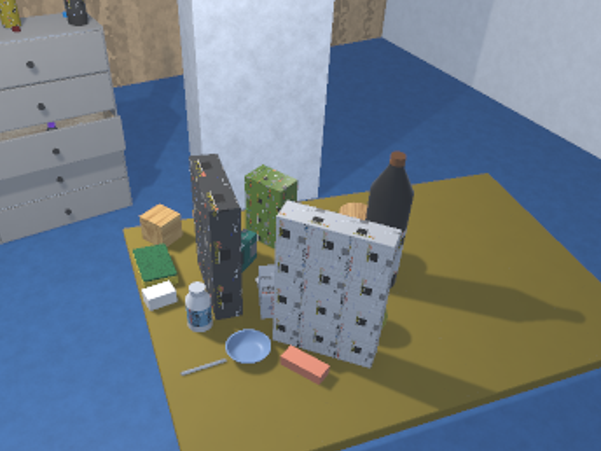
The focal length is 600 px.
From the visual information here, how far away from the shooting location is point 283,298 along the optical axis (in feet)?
3.59

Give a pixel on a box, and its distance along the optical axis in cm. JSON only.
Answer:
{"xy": [266, 201], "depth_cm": 133.5}

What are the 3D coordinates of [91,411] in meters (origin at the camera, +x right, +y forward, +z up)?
(-0.721, 2.085, -0.649)

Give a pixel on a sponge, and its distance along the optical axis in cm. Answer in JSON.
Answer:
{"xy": [154, 264], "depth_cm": 128.8}

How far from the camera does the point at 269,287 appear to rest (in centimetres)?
119.9

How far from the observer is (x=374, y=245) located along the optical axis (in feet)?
3.14

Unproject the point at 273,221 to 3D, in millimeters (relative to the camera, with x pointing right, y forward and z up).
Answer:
(-58, 1352, 6)

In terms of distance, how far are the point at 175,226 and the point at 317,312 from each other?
1.491 feet

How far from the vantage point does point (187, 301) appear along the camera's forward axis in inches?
45.00

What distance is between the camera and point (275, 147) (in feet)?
9.66

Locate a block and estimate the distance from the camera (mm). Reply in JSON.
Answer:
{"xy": [304, 364], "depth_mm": 1095}

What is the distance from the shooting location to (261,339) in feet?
3.79

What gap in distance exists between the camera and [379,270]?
98.0cm

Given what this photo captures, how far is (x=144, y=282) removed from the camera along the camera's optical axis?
1.25 metres

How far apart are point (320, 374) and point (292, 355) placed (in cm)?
6.8

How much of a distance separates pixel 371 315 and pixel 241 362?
0.841 feet

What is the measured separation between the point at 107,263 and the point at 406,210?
1.87m
